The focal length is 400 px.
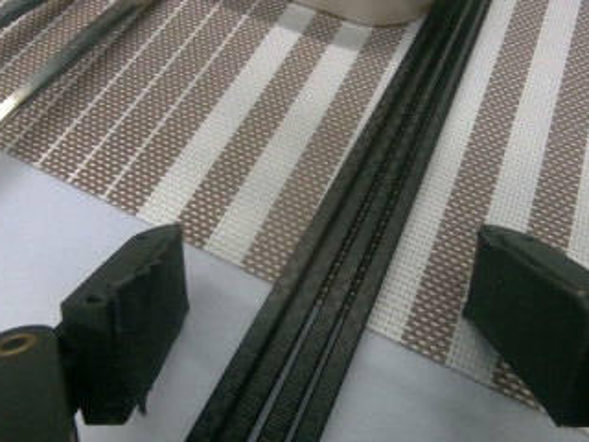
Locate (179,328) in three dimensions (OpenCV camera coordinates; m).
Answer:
(-0.027, 0.025, 0.093)

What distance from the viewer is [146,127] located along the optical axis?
12.7cm

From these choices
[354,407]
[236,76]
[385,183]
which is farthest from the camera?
[236,76]

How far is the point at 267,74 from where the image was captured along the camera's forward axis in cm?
13.8

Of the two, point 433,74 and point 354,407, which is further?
point 433,74

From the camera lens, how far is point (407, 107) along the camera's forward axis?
5.06 inches

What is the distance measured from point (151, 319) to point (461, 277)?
0.08 m

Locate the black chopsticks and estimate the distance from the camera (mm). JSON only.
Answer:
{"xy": [361, 242], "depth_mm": 107}

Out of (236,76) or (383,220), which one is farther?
(236,76)

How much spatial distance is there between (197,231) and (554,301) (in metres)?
0.08

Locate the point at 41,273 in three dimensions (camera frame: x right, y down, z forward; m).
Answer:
(-0.068, 0.014, 0.105)

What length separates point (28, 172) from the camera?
119mm

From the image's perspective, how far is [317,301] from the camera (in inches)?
3.98

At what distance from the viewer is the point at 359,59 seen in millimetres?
142

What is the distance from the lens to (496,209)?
11.6 cm

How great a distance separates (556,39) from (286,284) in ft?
0.46

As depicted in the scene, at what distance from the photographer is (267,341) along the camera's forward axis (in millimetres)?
95

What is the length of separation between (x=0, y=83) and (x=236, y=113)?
0.08m
